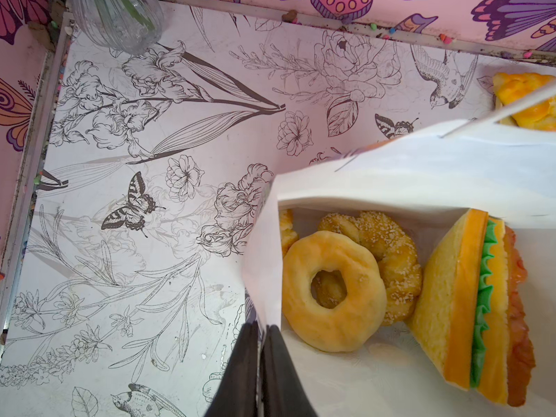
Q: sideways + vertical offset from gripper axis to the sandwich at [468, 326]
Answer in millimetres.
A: 160 right, 75 down
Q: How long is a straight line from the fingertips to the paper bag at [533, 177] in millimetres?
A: 192
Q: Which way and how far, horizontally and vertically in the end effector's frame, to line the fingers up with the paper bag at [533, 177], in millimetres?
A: 172 right, 35 up
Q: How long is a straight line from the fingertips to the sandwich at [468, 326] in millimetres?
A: 187
